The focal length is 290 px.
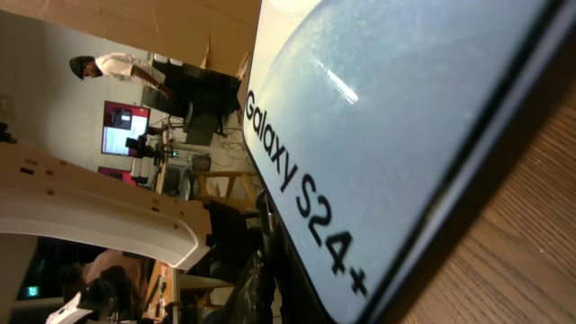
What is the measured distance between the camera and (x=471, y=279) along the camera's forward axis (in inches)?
8.82

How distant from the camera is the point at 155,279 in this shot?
1.685 metres

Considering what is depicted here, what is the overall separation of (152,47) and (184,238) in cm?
56.9

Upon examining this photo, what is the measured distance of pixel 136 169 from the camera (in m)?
2.412

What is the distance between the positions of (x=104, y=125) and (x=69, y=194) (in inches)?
100.41

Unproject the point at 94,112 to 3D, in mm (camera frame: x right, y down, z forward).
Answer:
(-2067, -527, 3131)

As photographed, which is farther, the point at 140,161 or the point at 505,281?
the point at 140,161

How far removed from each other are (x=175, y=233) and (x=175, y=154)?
228.0 centimetres

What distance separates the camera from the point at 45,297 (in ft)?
10.329

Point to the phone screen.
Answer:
(387, 118)

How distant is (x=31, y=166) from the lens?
0.233m

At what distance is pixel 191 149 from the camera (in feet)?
8.459

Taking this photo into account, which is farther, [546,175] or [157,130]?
[157,130]

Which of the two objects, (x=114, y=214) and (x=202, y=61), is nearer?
(x=114, y=214)

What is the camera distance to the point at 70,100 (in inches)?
119.75

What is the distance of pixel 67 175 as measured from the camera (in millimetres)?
252

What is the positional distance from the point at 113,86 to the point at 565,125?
3651 mm

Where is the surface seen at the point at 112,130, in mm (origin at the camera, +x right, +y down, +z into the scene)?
(-1450, -258, 2429)
